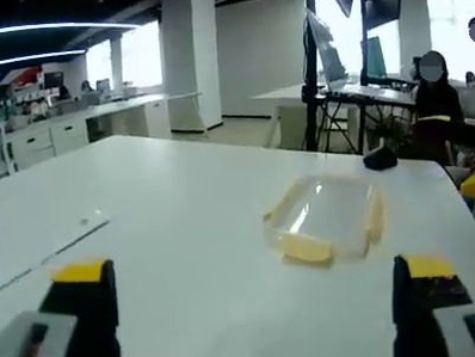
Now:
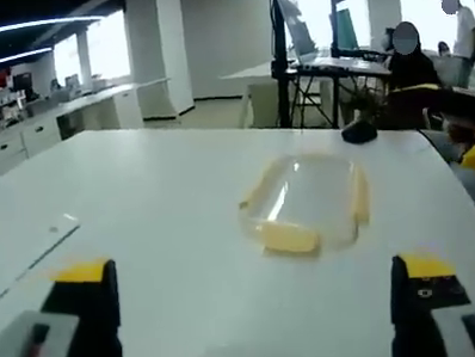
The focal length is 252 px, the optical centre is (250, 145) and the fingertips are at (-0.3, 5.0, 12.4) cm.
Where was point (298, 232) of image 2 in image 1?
[314, 243]
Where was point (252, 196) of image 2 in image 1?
[275, 209]
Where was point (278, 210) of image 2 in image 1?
[300, 224]
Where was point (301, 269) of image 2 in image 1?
[315, 276]
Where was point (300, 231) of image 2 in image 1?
[316, 243]
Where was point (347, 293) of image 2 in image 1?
[354, 299]
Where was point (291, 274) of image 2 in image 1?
[306, 280]
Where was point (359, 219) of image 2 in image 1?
[372, 235]
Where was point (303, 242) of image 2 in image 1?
[318, 253]
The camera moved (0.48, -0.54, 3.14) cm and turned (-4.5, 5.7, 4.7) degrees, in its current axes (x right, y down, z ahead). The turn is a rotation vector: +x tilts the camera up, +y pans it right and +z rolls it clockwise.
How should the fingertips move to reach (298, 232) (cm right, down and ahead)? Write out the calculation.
In image 1: (314, 243)
Lens distortion: too large to triangulate
Depth ~ 25.3 cm
Right of the camera ~ 5.1 cm
Down from the camera ~ 9.2 cm
Offset = (right, down, depth) - fingertips = (5.1, 9.2, 25.3) - (-0.3, 5.0, 12.4) = (5.4, 4.2, 12.9) cm
Between the fingers? no
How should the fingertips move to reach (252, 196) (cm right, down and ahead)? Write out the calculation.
In image 1: (275, 209)
Lens distortion: small
Corrected for the turn = (275, 209) rotated by (4.5, -5.7, -4.7) degrees = (254, 187)
Shift in y = 187 - 196 = -9 px, too small to triangulate
Depth ~ 33.8 cm
Right of the camera = (x - centre x) * depth / focal length = (252 - 250) * 33.8 / 252 = 0.3 cm
Down from the camera = (y - centre y) * depth / focal length = (196 - 145) * 33.8 / 252 = 6.8 cm
Offset = (right, down, depth) - fingertips = (0.3, 6.8, 33.8) - (-0.3, 5.0, 12.4) = (0.6, 1.8, 21.4) cm
Between the fingers? no
